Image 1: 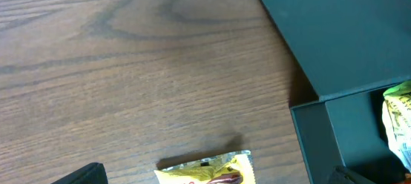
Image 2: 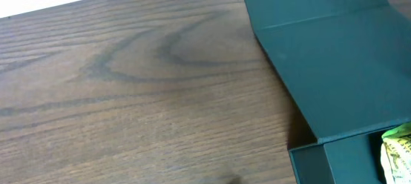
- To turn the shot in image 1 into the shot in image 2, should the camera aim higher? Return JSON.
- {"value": "yes"}
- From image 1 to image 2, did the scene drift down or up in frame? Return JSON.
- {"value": "down"}
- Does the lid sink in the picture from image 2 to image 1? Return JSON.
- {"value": "no"}
